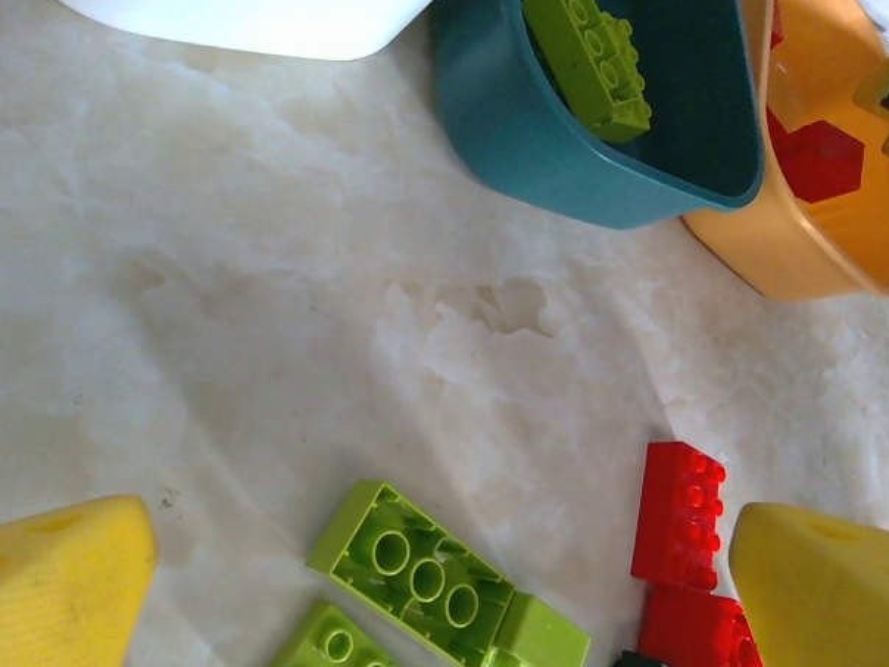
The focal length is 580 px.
Suppose a toy car drives from the red lego located at [677, 542] straight to the photo's left side. Does it have to cross the middle of the photo? Answer: Yes.
Camera's-eye view: which sideways move, left or right, would carry the gripper clear of the red lego located at [677, 542]? Answer: Left.
Under the convention that brightness falls off with distance from the lens in a depth image, which object shows up more brightly, the red lego located at [677, 542] or the lime green brick located at [327, 638]? Answer: The lime green brick.
